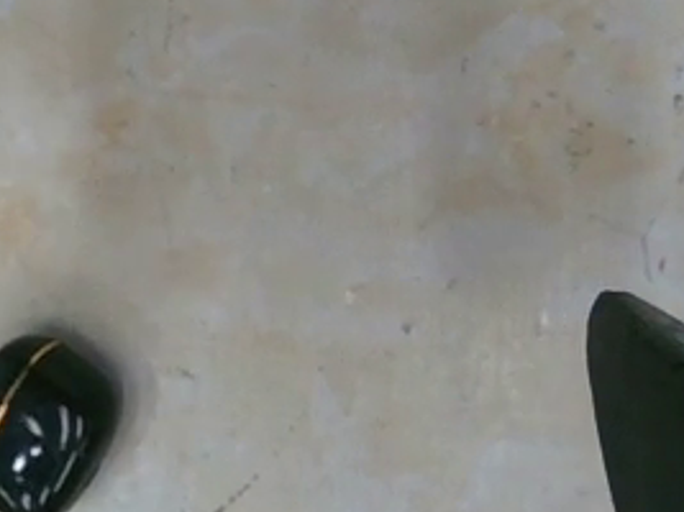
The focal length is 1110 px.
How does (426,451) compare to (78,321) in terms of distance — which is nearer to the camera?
(426,451)

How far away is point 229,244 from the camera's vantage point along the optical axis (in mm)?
318

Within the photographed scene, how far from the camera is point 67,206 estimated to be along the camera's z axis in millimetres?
333

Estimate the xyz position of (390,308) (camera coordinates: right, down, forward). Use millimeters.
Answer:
(13, 14, 306)

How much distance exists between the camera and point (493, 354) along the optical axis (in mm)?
299

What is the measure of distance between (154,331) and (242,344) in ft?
0.092

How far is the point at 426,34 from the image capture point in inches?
11.52

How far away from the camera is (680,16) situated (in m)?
0.273

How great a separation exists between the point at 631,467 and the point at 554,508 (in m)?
0.174

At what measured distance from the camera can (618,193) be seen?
28.4cm

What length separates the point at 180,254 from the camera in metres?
0.323

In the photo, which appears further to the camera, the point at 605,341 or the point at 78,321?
the point at 78,321

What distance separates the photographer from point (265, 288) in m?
0.317

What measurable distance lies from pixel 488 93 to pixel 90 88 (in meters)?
0.119

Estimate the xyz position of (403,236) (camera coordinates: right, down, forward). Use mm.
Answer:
(16, -6, 302)

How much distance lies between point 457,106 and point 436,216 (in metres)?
0.030

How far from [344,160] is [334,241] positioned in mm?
23

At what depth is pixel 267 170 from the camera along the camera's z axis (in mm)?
312

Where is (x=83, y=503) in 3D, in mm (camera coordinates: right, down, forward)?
(-80, 75, 345)

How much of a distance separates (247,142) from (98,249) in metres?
0.059

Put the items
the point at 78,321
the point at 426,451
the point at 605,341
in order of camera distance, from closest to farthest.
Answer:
the point at 605,341, the point at 426,451, the point at 78,321

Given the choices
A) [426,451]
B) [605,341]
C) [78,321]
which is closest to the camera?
[605,341]
